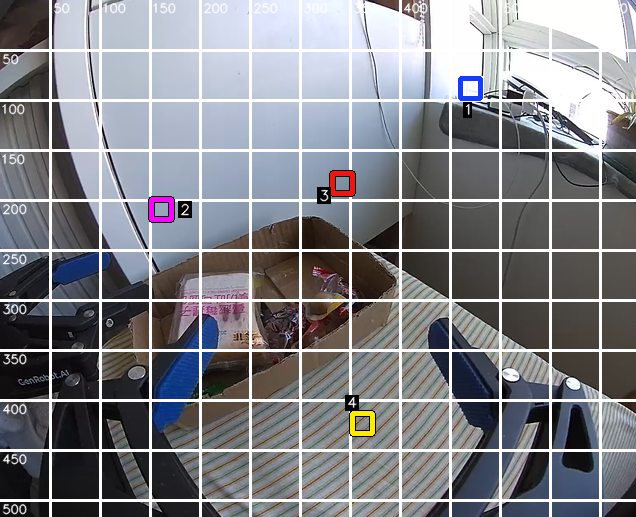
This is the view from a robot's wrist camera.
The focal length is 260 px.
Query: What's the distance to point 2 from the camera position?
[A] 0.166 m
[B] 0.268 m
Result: B
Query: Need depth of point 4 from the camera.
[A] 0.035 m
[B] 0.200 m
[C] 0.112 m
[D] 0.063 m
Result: B
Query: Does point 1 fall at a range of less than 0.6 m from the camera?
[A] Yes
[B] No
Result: B
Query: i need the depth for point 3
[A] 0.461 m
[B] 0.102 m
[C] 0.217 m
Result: A
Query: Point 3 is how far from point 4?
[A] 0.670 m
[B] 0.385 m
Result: B
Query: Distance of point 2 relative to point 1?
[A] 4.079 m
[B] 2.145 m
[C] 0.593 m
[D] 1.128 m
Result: D
